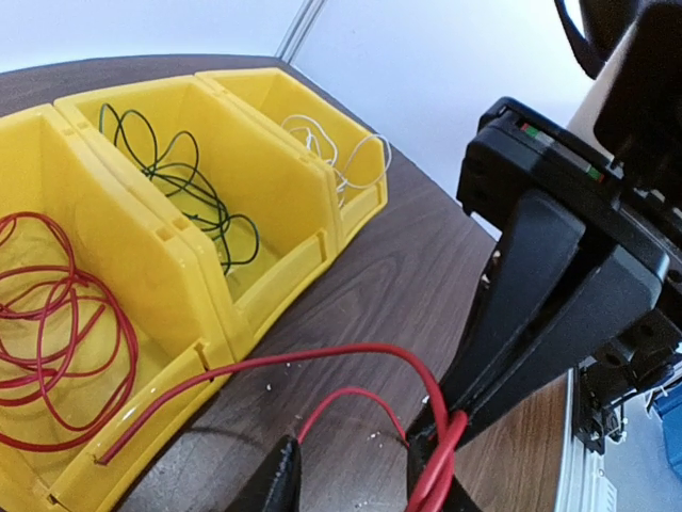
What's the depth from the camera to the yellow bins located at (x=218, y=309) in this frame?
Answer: 6.1 inches
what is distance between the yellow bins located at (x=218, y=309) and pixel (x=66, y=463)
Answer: 4.1 inches
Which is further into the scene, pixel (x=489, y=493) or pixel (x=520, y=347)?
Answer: pixel (x=489, y=493)
